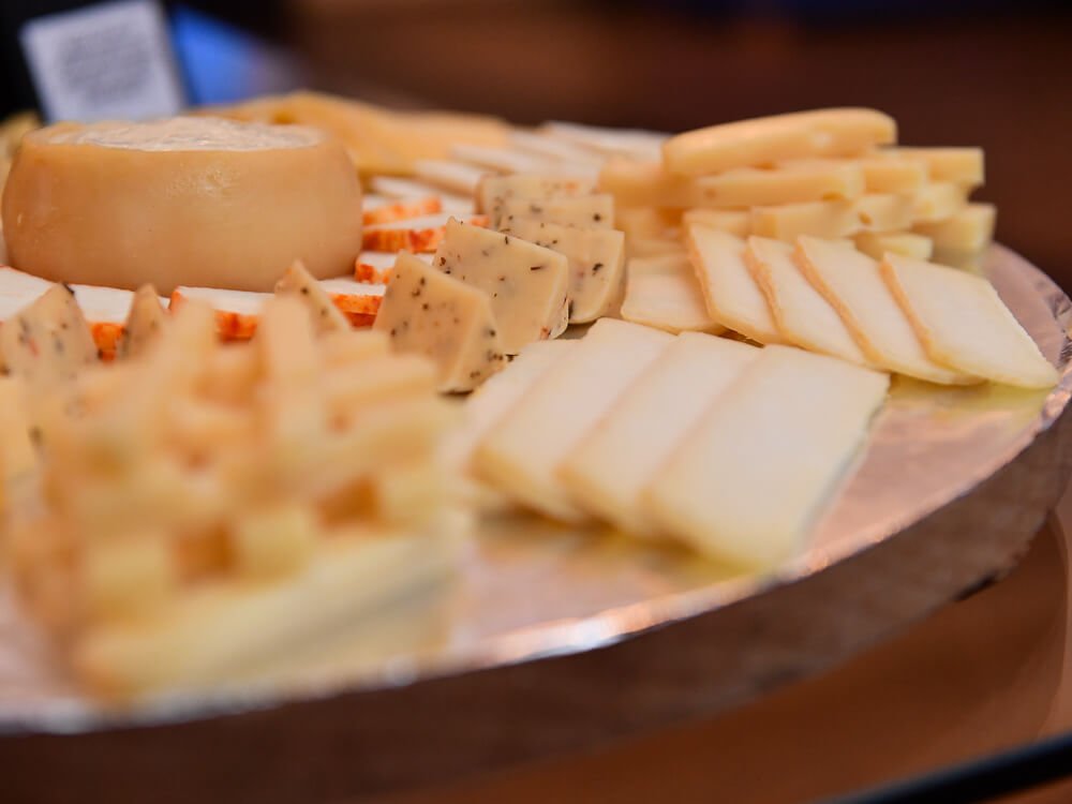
Is the separation between the herb-speckled cheese cube near (x=442, y=324) and the camera under 810 millimeters?
Options: No | Yes
Yes
Need depth of pixel (x=494, y=474) from the camera.
Options: 179 millimeters | 345 millimeters
345 millimeters
closest to cam between pixel (x=164, y=273) and the rectangular cheese slice near (x=767, y=456)?
Options: the rectangular cheese slice near (x=767, y=456) | pixel (x=164, y=273)
the rectangular cheese slice near (x=767, y=456)
what depth is pixel (x=506, y=520) at
Options: 178 millimeters | 1336 millimeters | 683 millimeters | 349 millimeters
349 millimeters
Please report the distance between the lens and pixel (x=933, y=399).
Options: 400 millimeters | 195 millimeters | 279 millimeters | 136 millimeters
400 millimeters
